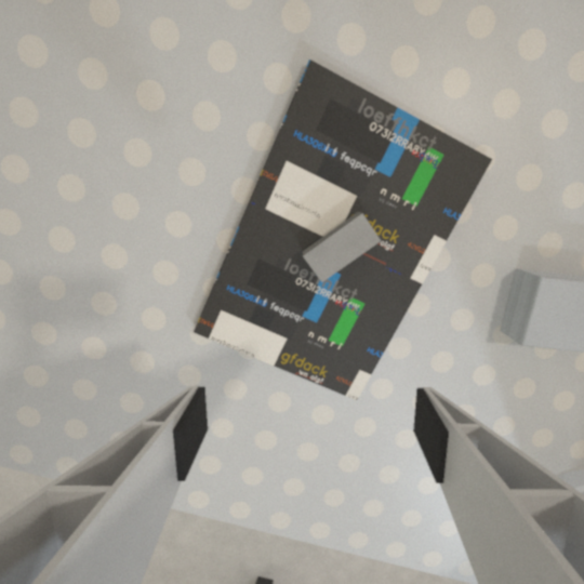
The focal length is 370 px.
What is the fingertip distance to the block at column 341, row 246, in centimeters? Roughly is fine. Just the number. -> 15
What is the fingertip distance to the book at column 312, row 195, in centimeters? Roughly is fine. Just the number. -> 18
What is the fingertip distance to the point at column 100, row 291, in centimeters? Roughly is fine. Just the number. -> 23
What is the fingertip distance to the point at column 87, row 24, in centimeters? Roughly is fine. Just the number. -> 28
